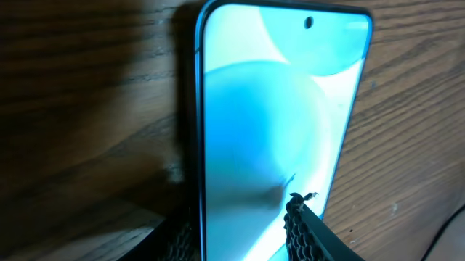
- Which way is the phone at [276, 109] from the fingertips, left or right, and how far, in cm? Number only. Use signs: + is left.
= -1.6
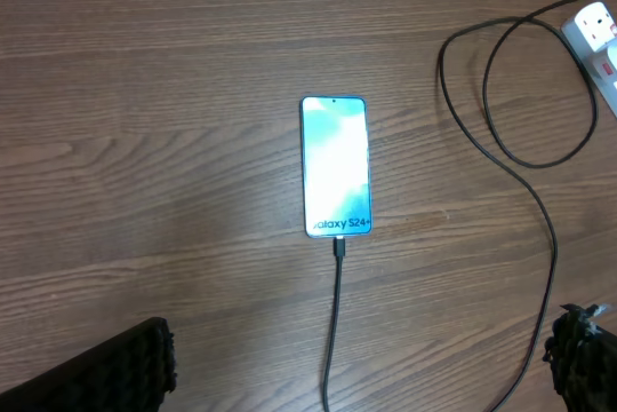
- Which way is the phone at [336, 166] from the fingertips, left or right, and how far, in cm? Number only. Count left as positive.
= 1.7
